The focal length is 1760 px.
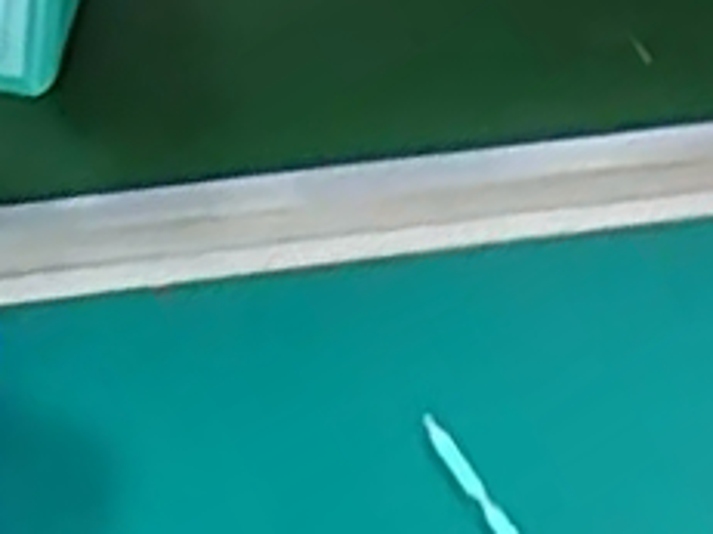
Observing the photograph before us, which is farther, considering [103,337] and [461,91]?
[461,91]

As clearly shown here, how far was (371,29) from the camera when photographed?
52.2cm

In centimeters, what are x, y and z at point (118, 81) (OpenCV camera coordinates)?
(-6.7, -5.2, 49.6)

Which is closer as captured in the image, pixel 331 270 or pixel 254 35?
pixel 331 270

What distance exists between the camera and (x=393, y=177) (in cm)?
48.0

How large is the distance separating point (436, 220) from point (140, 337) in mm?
88

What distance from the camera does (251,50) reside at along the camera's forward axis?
513 mm

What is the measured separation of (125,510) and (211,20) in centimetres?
17.5

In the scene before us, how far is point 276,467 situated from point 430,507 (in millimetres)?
37

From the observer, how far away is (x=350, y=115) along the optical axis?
498 millimetres

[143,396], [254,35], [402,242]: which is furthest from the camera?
[254,35]

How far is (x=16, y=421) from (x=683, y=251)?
179 millimetres

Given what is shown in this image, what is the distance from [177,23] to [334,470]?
0.16 m

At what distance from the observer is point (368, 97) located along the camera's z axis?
504 millimetres

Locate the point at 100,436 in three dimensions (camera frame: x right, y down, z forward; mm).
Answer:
(-60, 40, 411)

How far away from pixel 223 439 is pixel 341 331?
0.04 metres

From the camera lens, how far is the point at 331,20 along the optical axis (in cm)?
52.6

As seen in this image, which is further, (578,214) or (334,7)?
(334,7)

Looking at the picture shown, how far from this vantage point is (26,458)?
405 mm

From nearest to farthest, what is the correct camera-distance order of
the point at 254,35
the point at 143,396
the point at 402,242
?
the point at 143,396
the point at 402,242
the point at 254,35

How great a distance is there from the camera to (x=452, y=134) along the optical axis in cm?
49.9

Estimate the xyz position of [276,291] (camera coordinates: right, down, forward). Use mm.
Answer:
(-20, 6, 446)

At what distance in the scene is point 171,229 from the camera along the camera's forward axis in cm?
45.7
